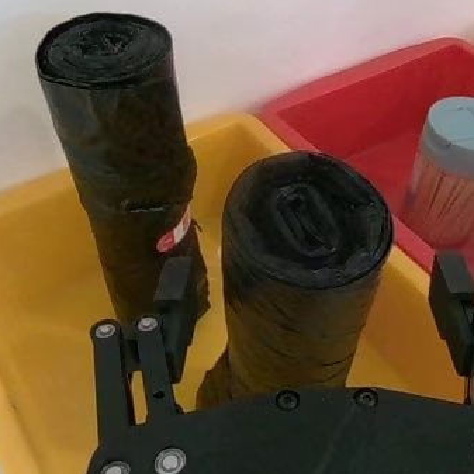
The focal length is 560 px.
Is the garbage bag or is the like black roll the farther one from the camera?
the like black roll
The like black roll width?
0.046 m
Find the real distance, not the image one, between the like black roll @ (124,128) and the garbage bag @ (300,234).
0.084 m
